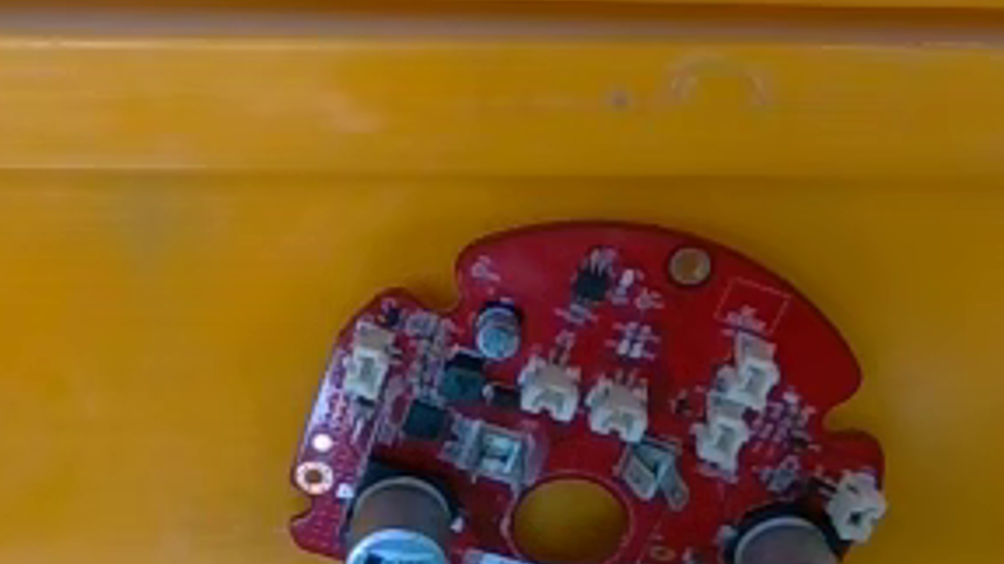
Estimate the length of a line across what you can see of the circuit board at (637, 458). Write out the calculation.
Physical span ≈ 9.5 cm
Edge pixels: (299, 458), (879, 458)
Span in the image = 879 − 299 = 580 px
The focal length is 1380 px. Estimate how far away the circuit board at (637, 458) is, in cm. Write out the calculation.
Depth = focal length × physical span ÷ span in the image = 1380 × 9.5 ÷ 580 = 22.6 cm
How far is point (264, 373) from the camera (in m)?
0.223
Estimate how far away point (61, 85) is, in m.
0.144
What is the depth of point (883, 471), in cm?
22.7
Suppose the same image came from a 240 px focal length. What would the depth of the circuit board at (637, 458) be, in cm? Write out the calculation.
Depth = focal length × physical span ÷ span in the image = 240 × 9.5 ÷ 580 = 3.9 cm
